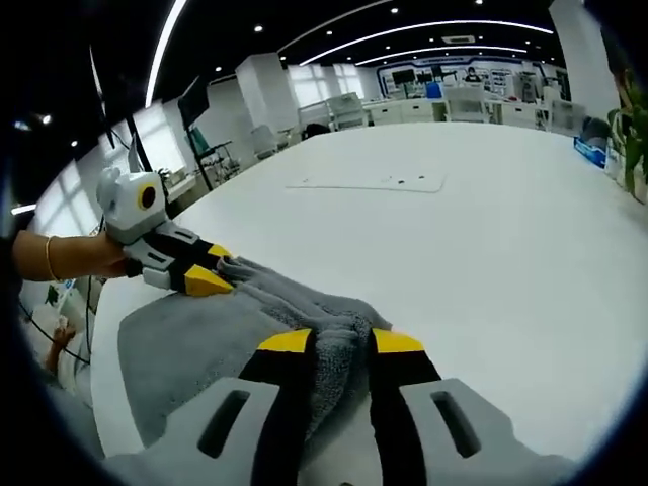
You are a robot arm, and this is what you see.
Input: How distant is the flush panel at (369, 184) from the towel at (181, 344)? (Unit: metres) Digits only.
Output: 0.32
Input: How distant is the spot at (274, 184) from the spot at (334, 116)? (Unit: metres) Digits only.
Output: 2.54
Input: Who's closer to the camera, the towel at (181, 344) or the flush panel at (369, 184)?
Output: towel
